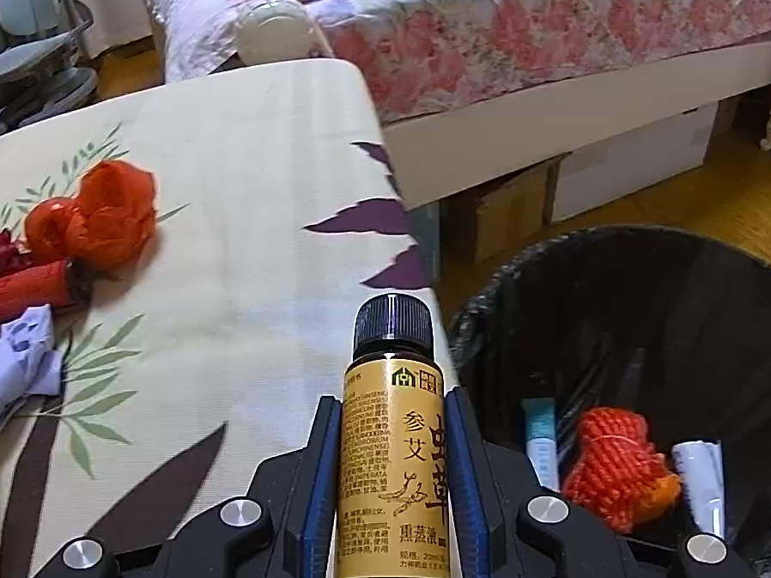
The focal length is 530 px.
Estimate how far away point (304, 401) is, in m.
0.177
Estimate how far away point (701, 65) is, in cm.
105.0
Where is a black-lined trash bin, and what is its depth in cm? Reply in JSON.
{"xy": [673, 326], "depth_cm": 33.6}
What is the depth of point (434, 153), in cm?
83.6
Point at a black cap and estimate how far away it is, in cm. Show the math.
Pixel: (401, 319)
Edge pixels: (355, 325), (431, 326)
Apparent size = √((431 - 355)² + (326 - 325)²) = 76 px
True size ≈ 1.9 cm
Distance = focal length × true size / apparent size = 530 × 1.9 / 76 = 13.2 cm
